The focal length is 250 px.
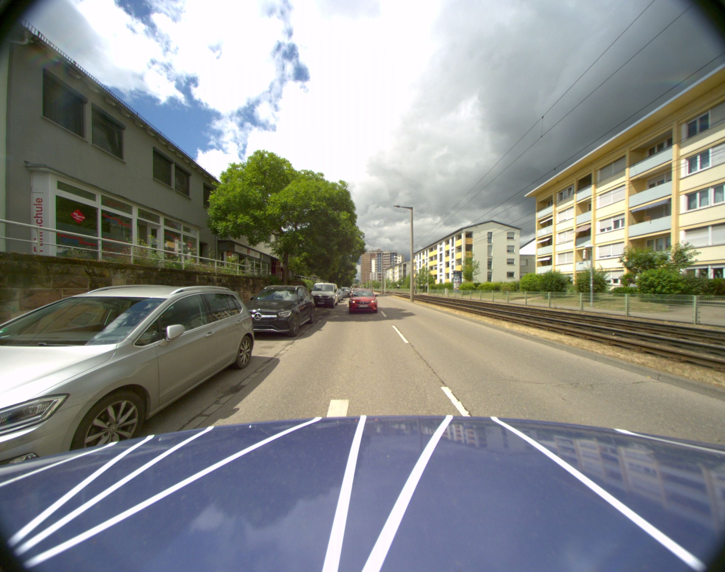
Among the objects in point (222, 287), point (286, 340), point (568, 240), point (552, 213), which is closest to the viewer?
point (286, 340)

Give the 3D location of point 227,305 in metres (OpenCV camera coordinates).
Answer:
(-2.51, 0.30, 4.69)

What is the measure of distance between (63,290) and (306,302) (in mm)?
6690

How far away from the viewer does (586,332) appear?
9497 millimetres

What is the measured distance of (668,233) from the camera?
19537 mm

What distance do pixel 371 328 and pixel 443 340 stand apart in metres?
3.18

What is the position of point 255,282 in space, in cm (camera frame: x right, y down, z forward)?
(-486, -30, 1144)

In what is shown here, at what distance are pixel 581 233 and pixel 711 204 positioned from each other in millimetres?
11736

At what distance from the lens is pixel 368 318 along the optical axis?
42.8 feet

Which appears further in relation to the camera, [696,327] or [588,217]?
[588,217]

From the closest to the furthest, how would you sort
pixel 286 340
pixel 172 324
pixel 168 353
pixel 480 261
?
pixel 168 353 < pixel 172 324 < pixel 286 340 < pixel 480 261

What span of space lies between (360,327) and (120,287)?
7388mm

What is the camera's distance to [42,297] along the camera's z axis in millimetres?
3849

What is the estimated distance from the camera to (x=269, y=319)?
7463mm

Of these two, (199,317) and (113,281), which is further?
(113,281)

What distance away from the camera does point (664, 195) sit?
64.9ft

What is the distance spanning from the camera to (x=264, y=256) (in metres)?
23.2

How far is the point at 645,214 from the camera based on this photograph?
2238 cm

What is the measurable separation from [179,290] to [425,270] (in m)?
68.1

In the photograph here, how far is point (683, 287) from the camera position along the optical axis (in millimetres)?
15460

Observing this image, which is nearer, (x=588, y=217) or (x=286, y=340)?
(x=286, y=340)

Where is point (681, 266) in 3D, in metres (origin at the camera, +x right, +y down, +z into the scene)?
(21.06, -1.45, 16.88)

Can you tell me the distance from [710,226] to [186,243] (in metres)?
32.9
